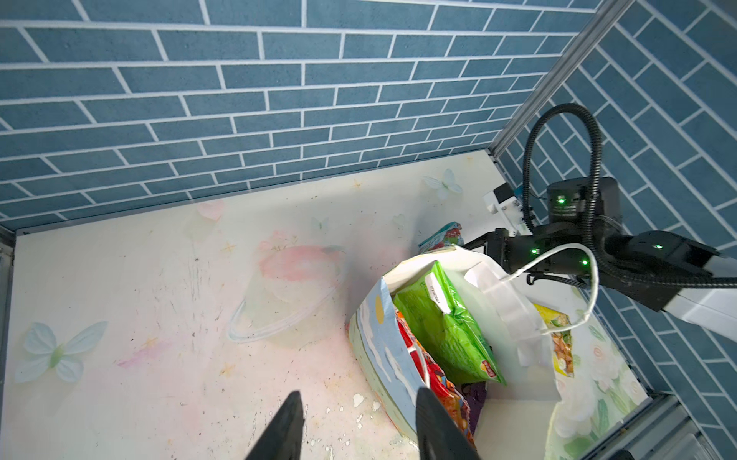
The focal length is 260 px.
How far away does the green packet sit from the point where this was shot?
About 357 millimeters from the camera.
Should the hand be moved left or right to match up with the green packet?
right
